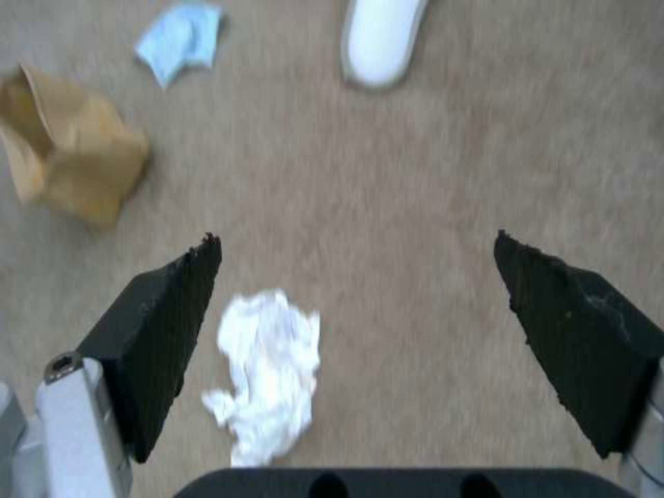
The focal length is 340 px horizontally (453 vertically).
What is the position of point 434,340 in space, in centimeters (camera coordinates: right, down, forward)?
(9.0, 6.0, 30.0)

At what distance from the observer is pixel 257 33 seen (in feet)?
1.730

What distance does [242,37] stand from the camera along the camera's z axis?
52.9 cm

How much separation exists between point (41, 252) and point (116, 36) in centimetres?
33.2

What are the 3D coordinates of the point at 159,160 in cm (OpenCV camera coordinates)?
(-22.5, -8.7, 43.7)

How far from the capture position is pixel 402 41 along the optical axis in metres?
0.427

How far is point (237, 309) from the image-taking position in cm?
33.2

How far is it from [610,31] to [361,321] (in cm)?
43.7

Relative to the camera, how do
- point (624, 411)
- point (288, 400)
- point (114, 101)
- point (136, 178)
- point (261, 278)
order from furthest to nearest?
point (114, 101), point (136, 178), point (261, 278), point (288, 400), point (624, 411)

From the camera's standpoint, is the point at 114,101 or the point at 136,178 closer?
the point at 136,178

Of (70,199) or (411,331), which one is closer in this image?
(411,331)

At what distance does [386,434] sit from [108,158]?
0.383 m

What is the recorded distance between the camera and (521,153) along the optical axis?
0.373 m

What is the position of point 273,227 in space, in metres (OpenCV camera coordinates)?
(-0.065, -0.019, 0.371)

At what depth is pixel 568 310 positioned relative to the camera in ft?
0.293

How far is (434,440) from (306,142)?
0.935 feet

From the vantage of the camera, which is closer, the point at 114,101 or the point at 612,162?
the point at 612,162

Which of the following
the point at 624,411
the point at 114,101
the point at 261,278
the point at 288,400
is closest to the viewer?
the point at 624,411

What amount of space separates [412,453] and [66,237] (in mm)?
428

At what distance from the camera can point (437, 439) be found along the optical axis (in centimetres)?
26.7

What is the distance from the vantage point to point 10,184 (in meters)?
0.453

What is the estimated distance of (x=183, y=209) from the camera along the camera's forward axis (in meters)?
0.398

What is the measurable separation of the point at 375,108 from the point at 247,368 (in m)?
0.282
